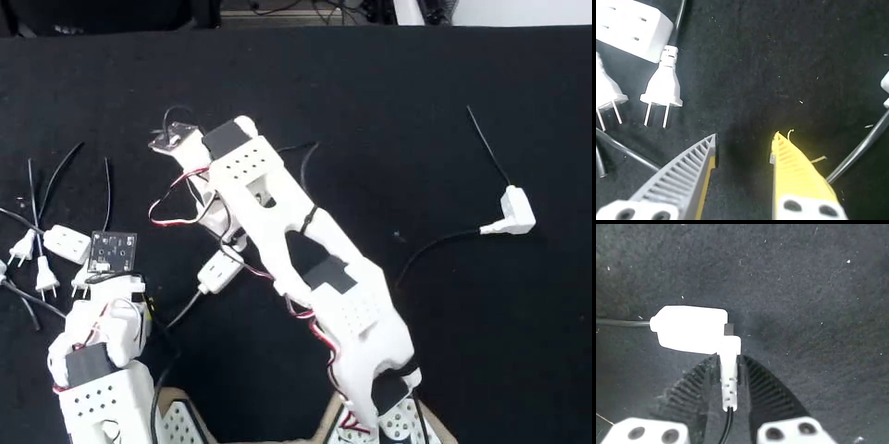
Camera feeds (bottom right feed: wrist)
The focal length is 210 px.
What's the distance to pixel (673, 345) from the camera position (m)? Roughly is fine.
0.15 metres
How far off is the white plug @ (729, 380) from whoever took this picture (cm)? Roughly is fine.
12 centimetres
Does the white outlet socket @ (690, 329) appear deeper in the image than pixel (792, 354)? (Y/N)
N
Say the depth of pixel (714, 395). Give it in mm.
196 millimetres
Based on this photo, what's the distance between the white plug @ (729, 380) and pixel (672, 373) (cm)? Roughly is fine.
8 centimetres
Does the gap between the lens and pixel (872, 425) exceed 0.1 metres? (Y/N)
Y
